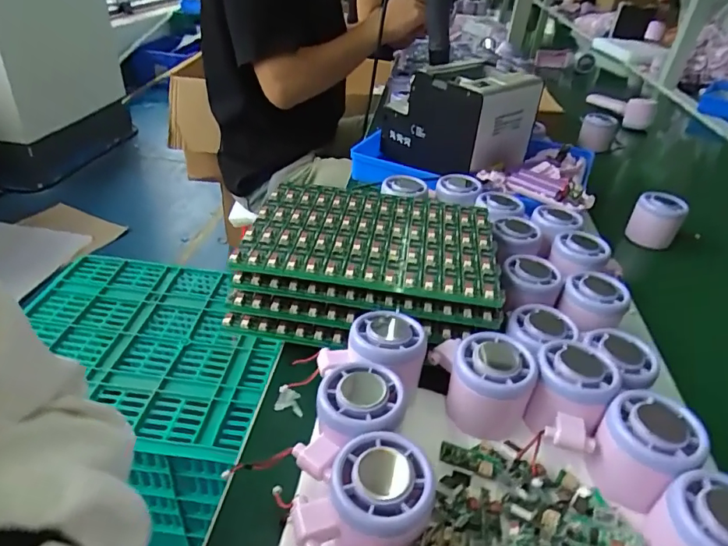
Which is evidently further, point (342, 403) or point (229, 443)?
point (229, 443)

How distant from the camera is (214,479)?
0.75 metres

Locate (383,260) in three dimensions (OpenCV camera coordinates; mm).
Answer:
(16, -10, 409)

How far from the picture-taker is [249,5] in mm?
816

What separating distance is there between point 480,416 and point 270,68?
2.216 ft

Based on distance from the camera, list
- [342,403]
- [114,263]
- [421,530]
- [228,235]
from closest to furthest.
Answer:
[421,530], [342,403], [114,263], [228,235]

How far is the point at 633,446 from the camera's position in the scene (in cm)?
29.0

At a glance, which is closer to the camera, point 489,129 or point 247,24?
point 489,129

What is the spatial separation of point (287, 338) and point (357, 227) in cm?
12.1

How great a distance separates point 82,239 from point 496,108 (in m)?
1.63

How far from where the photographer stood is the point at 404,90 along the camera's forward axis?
886 millimetres

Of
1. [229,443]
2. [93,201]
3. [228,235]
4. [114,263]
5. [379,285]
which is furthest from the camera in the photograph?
[93,201]

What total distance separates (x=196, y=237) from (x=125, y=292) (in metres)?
0.85

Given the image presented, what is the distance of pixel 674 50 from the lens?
1.26 meters

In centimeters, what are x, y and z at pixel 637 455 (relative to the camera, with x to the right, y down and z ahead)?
(16.2, 10.8, 28.7)

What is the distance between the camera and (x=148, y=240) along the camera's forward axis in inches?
73.94

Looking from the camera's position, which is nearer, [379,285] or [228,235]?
[379,285]

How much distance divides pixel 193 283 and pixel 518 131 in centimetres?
72.2

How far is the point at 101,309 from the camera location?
945mm

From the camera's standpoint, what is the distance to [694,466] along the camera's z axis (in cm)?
27.8

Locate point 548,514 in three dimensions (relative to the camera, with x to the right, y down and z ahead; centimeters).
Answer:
(10.9, 14.2, 28.5)

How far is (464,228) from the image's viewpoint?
1.510ft

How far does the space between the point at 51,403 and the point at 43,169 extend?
2.00 m
